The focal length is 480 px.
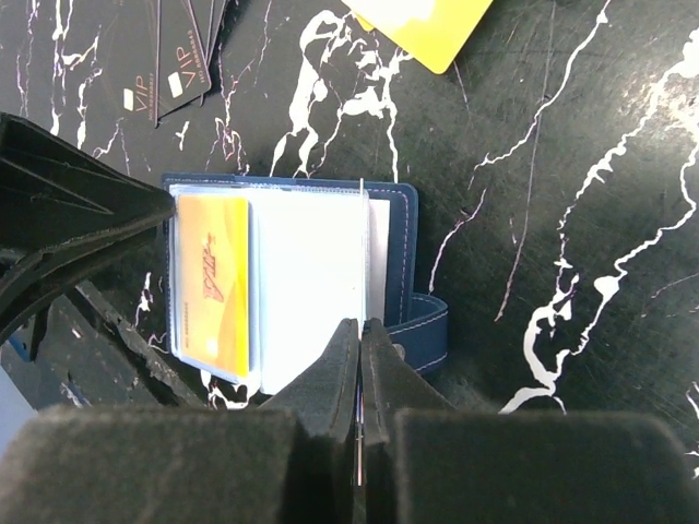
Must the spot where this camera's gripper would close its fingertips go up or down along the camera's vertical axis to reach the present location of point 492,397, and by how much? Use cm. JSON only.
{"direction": "down", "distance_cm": 3.1}

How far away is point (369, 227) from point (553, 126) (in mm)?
70

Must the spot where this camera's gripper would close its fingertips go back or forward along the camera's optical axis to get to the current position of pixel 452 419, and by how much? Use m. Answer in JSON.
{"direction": "back", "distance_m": 0.116}

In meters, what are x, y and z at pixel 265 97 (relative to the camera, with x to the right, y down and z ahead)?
(-0.038, -0.075, 0.219)

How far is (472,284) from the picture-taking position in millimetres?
175

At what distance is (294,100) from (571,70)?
0.114m

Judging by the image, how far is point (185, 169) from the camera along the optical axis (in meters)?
0.257

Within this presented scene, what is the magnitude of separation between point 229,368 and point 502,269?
14.0 centimetres

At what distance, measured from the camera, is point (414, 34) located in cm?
16.1

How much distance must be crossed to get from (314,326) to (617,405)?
0.379 ft

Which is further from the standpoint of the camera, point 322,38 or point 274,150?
point 274,150

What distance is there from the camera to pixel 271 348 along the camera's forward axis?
216mm

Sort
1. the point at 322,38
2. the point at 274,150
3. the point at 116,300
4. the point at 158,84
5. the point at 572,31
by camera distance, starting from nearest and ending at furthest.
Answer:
the point at 572,31
the point at 322,38
the point at 274,150
the point at 158,84
the point at 116,300

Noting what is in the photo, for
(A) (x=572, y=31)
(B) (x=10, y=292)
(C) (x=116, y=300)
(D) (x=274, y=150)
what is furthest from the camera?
(C) (x=116, y=300)

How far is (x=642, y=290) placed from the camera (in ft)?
0.470

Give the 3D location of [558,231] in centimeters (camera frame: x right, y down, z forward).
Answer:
(7.0, -1.0, 15.5)

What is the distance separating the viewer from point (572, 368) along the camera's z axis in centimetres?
15.8

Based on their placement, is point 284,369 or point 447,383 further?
point 284,369

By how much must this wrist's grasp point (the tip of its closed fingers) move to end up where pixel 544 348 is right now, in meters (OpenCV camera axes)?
(0.065, 0.010, 0.014)

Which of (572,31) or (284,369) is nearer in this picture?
(572,31)

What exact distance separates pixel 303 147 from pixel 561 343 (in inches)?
5.21

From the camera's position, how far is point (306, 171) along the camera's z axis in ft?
0.694

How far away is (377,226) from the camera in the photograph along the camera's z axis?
0.173 metres

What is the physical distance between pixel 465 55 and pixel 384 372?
0.122 metres

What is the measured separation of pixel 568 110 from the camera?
14.9 cm

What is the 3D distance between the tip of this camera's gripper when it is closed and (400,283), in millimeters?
33

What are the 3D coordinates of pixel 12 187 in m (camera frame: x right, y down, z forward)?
(-0.137, -0.030, 0.196)
